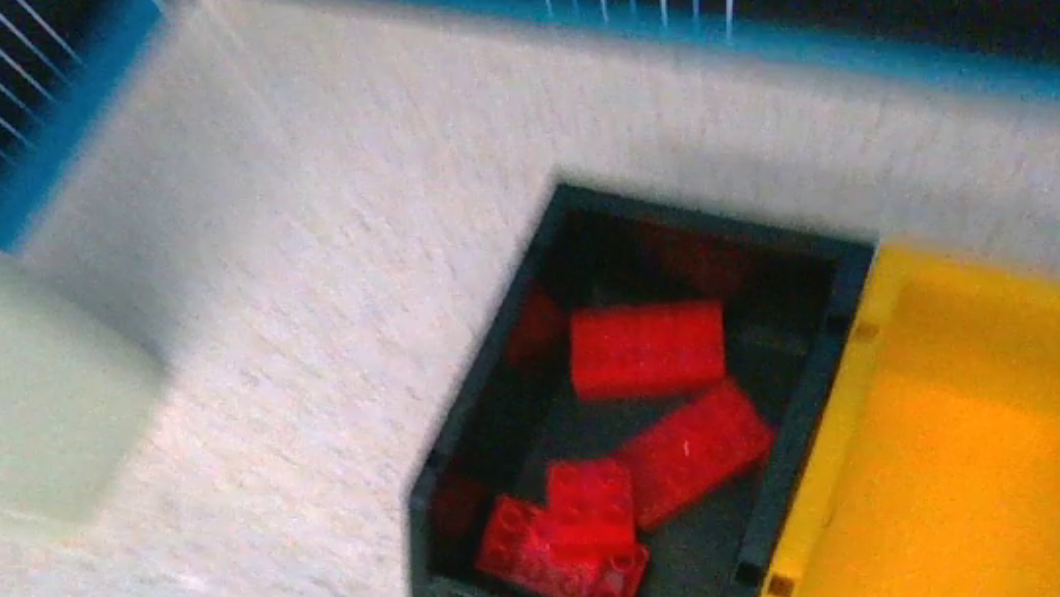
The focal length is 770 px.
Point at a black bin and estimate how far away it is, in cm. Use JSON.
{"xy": [648, 450], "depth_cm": 31.1}
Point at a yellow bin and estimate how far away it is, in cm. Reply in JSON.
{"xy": [982, 489], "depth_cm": 29.0}
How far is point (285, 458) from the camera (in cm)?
38.7
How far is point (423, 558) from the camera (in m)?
0.287
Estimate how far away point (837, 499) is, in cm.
30.3
